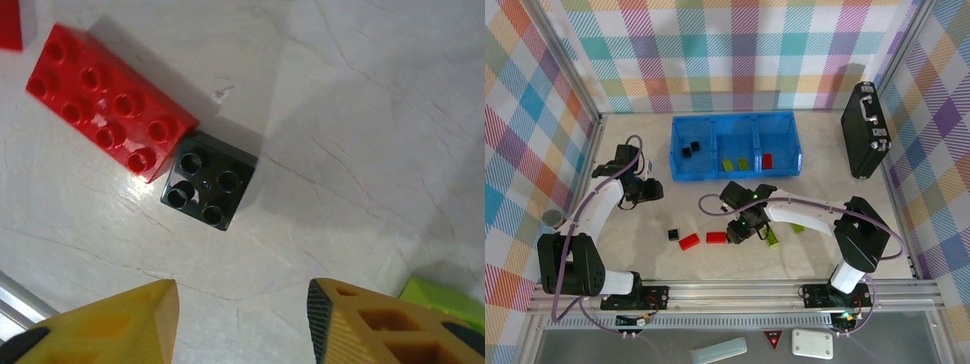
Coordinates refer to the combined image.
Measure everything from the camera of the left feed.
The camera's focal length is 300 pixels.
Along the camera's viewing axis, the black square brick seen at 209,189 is 12 centimetres out.
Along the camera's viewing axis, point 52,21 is 13 centimetres out.
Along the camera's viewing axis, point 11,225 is 17 centimetres out.
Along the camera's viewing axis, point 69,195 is 15 centimetres out.
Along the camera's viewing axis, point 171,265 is 16 centimetres out.
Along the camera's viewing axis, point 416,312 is 7 centimetres out.
